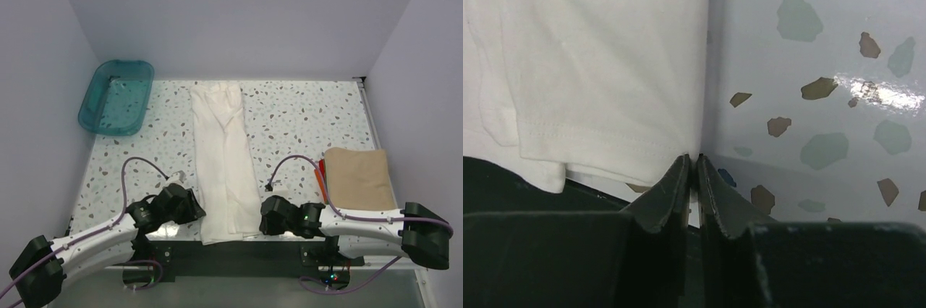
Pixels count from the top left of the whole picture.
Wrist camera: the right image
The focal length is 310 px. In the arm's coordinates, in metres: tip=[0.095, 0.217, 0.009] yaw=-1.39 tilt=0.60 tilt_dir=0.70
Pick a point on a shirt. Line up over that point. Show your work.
Shirt: at (597, 52)
Spot straight below the gripper: (693, 163)
Offset right in the image ~ -0.044 m
Offset up in the image ~ 0.053 m
Image right, in the arm's axes = (cos(yaw), sin(yaw)) = (cos(-1.39), sin(-1.39)) = (0.180, -0.984)
Image up, in the arm's axes = (-sin(yaw), cos(yaw)) = (0.984, 0.180)
Move = offset right * image right + offset up * image up = -0.044 * (0.180, -0.984) + 0.053 * (0.984, 0.180) = (0.044, 0.053) m
New position = tip + move = (0.095, 0.217) + (0.044, 0.053) = (0.139, 0.270) m
Distance to move = sqrt(0.044**2 + 0.053**2) = 0.069 m
Lined up before the move (within 0.02 m)? 0.069 >= 0.02, so no
